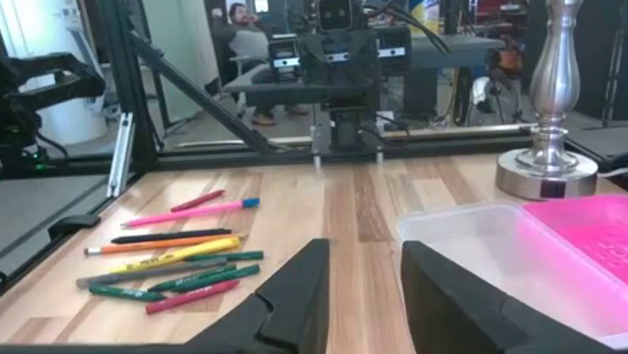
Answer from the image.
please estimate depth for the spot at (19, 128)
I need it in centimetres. about 78.9 centimetres
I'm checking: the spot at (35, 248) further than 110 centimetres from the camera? no
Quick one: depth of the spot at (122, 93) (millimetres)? about 732 millimetres
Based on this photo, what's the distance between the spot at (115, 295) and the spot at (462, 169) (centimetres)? about 51.1 centimetres
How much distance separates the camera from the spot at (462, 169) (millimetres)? about 677 millimetres
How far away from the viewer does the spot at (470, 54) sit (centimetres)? about 117.6 centimetres
